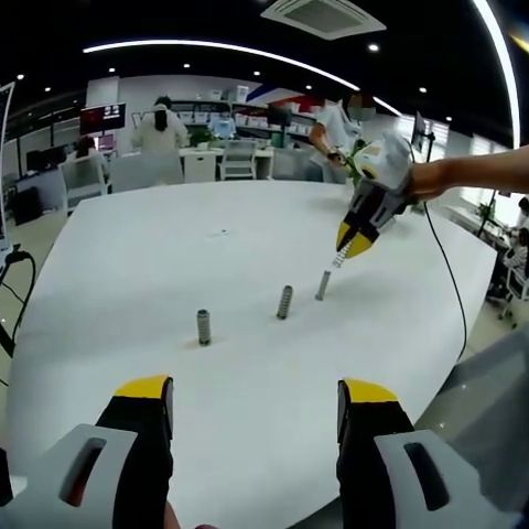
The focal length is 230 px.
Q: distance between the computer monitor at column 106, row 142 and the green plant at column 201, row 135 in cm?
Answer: 147.4 centimeters
